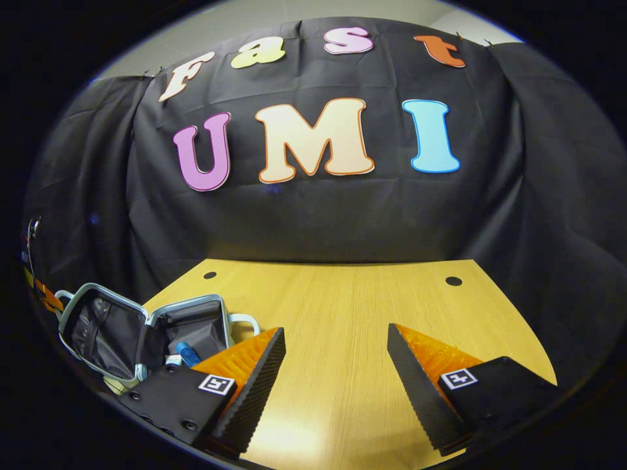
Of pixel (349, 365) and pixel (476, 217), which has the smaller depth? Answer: pixel (349, 365)
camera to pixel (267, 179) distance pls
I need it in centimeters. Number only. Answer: 65.9
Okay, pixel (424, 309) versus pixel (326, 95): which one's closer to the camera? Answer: pixel (424, 309)
